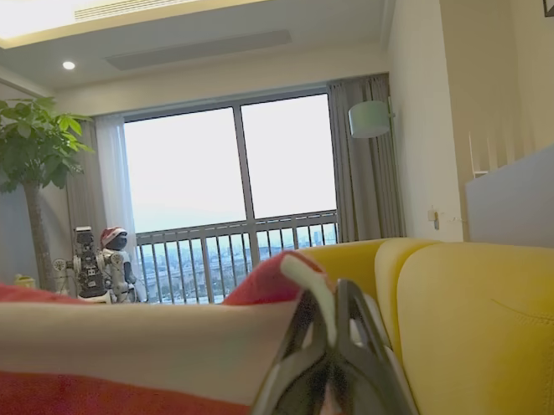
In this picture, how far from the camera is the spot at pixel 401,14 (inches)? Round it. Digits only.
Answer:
104
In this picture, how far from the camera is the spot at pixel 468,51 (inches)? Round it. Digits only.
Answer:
64
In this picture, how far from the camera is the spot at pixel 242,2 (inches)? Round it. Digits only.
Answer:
119
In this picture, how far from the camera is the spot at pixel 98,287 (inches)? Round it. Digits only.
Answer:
112
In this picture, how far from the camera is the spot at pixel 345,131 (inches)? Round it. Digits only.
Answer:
147
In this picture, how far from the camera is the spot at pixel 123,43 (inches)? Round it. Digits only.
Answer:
142
